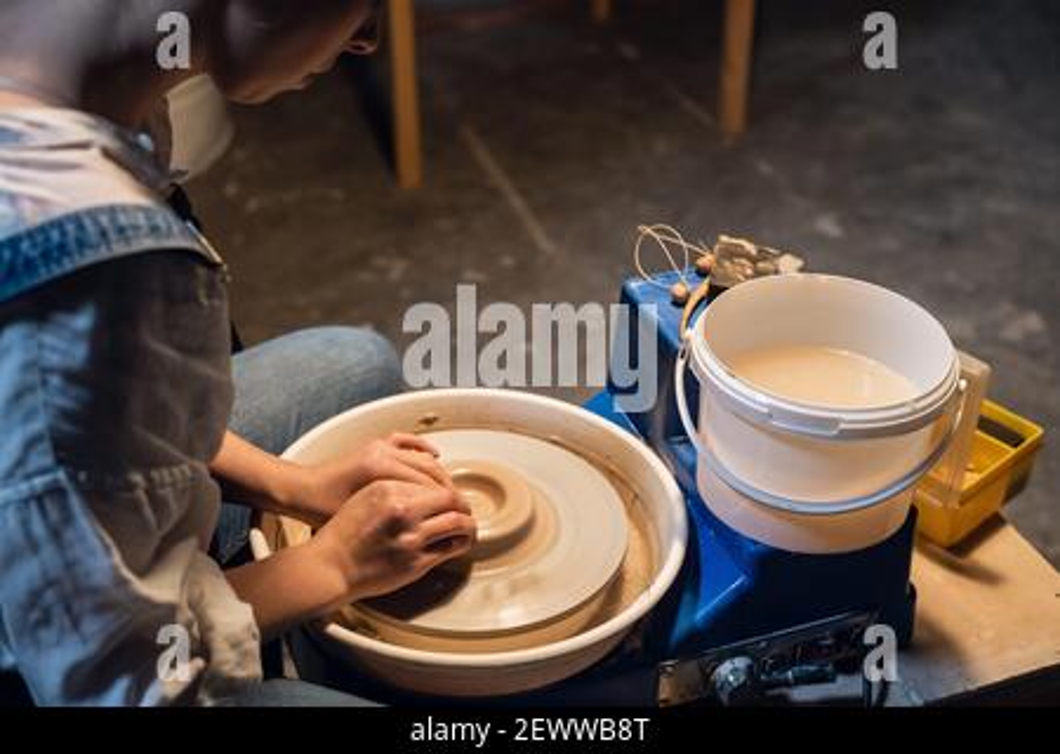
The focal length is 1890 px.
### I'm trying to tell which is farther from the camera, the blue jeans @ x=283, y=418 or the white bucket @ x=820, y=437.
blue jeans

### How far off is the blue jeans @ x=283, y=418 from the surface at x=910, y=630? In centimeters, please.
58.9

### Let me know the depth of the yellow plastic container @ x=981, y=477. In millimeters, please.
1716

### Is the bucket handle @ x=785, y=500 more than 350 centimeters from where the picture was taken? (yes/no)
No

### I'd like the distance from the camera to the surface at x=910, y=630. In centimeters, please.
165.6

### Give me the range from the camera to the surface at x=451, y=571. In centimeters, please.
154.9

